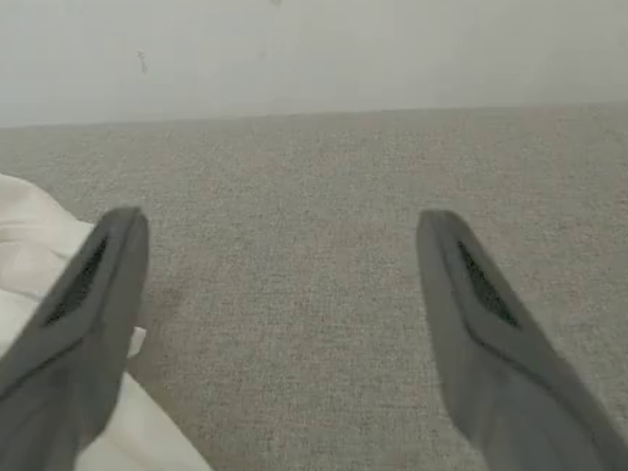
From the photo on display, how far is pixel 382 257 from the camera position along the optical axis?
326 millimetres

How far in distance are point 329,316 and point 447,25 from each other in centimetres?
33.9

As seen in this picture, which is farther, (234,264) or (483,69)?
(483,69)

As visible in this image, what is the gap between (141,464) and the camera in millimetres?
204

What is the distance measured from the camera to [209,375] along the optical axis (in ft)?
0.899

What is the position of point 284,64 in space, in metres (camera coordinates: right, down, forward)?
(-0.025, -0.144, 0.587)

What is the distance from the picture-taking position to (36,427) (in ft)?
0.245

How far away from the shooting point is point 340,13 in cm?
55.4

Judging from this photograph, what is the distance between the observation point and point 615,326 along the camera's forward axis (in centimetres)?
28.7

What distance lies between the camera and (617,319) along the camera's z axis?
0.954 ft

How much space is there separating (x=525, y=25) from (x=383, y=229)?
0.293m

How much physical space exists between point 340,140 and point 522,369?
35.7 cm

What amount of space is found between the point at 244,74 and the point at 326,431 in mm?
403

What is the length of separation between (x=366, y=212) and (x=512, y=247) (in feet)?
0.233

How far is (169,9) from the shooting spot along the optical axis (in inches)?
22.19

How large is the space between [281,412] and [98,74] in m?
0.439

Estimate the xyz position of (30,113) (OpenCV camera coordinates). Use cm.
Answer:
(-26.1, -11.2, 63.6)

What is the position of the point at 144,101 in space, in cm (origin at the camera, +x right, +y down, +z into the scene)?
(-15.1, -11.9, 62.1)

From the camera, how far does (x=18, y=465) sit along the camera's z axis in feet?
0.233
